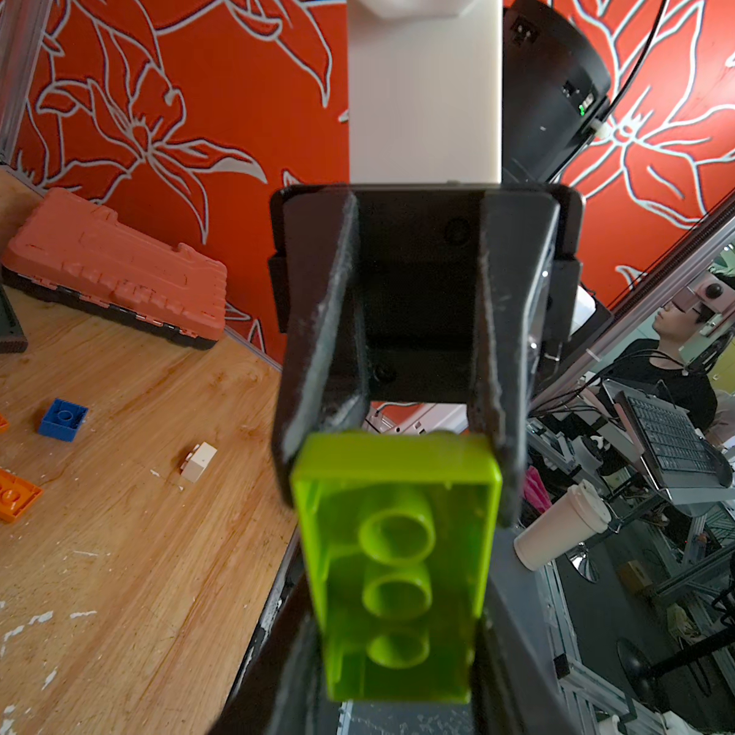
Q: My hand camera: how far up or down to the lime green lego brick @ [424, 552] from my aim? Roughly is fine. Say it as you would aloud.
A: twenty-eight millimetres up
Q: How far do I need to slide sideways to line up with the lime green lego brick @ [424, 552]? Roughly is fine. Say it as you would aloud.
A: five millimetres right
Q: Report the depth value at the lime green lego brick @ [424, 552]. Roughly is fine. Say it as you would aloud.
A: seventy millimetres
